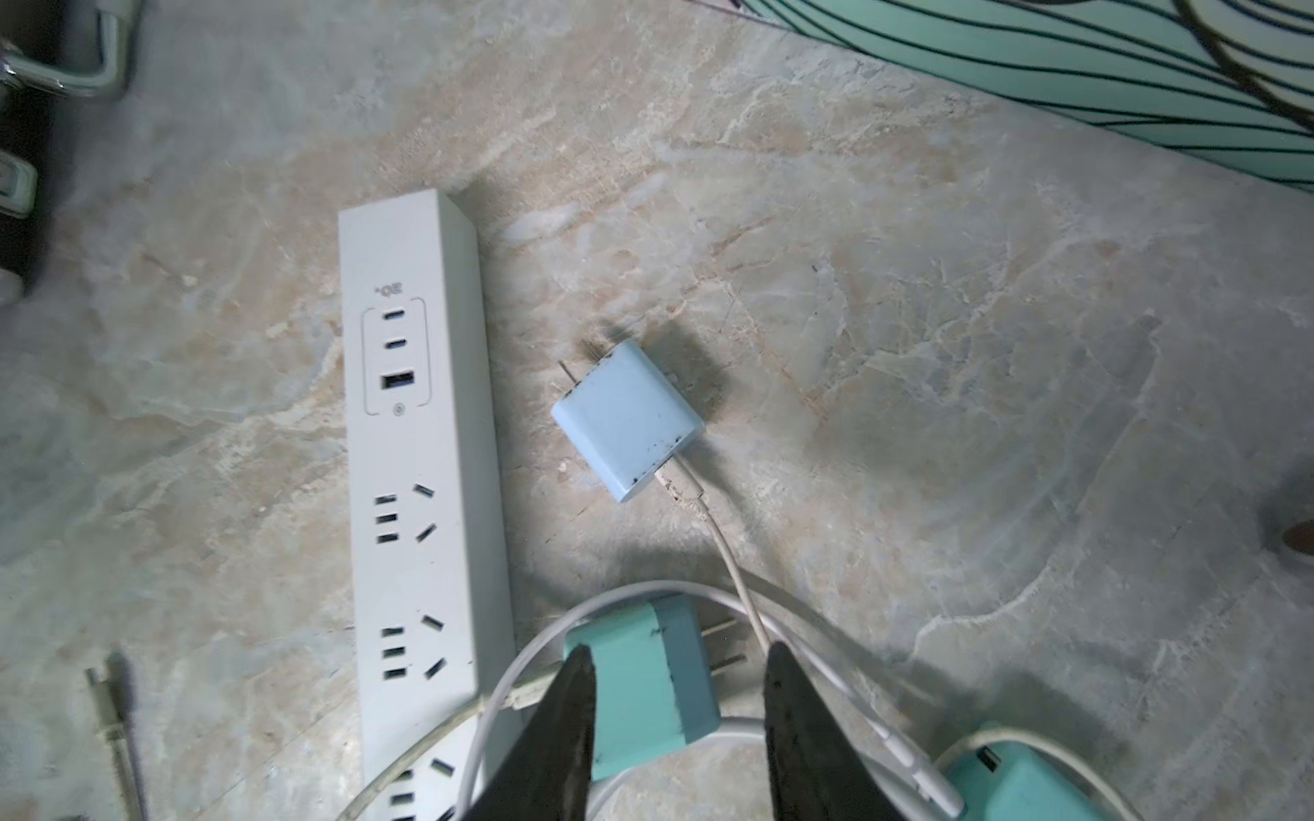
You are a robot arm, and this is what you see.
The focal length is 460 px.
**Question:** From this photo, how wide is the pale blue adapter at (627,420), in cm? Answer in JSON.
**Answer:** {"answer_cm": 4.1}

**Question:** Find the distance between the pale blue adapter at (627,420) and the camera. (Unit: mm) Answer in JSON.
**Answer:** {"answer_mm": 171}

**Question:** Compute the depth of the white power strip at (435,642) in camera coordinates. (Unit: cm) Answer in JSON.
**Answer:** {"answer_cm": 16.3}

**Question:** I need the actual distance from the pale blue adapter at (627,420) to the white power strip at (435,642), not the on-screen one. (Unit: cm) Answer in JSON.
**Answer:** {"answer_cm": 10.0}

